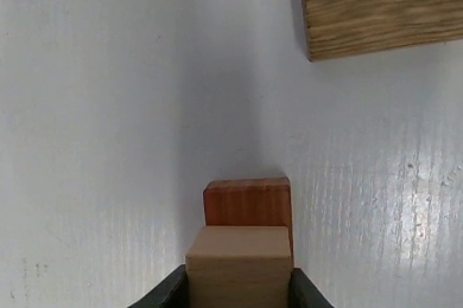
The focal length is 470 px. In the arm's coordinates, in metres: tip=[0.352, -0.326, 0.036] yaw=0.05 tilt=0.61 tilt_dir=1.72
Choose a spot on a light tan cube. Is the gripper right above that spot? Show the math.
Light tan cube: pixel (239, 277)
Spot straight below the gripper: (239, 276)
Error right in the picture ≈ 0.002 m
Error up in the picture ≈ 0.008 m
Picture right, in the arm's axes = (cos(yaw), sin(yaw)) = (cos(0.05), sin(0.05)) = (0.999, 0.050)
Picture up, in the arm's axes = (-sin(yaw), cos(yaw)) = (-0.050, 0.999)
Move = error right · picture right + error up · picture up = 0.002 · (0.999, 0.050) + 0.008 · (-0.050, 0.999) = (0.002, 0.008) m
Target = tip + move = (0.352, -0.326) + (0.002, 0.008) = (0.354, -0.318) m
Length of the move = √(0.002² + 0.008²) = 0.008 m
Lined up (within 0.02 m)? 0.008 < 0.02, so yes
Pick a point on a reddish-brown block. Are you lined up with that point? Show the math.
Reddish-brown block: pixel (249, 200)
Spot straight below the gripper: (239, 276)
Error right in the picture ≈ 0.002 m
Error up in the picture ≈ 0.022 m
Picture right, in the arm's axes = (cos(yaw), sin(yaw)) = (cos(0.05), sin(0.05)) = (0.999, 0.050)
Picture up, in the arm's axes = (-sin(yaw), cos(yaw)) = (-0.050, 0.999)
Move = error right · picture right + error up · picture up = 0.002 · (0.999, 0.050) + 0.022 · (-0.050, 0.999) = (0.001, 0.022) m
Target = tip + move = (0.352, -0.326) + (0.001, 0.022) = (0.353, -0.304) m
Length of the move = √(0.001² + 0.022²) = 0.022 m
Lined up (within 0.02 m)? 0.022 ≥ 0.02, so no
